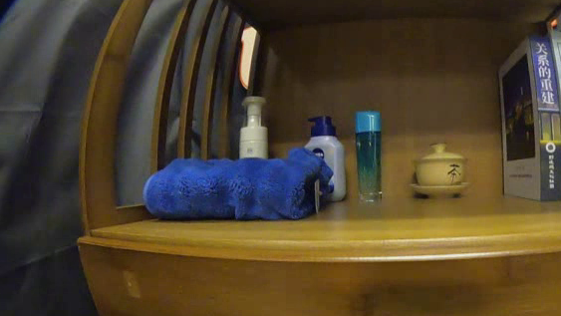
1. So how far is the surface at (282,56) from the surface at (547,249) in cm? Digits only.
64.6
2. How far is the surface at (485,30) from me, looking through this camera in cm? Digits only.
50.1
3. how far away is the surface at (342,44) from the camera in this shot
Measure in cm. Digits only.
62.2
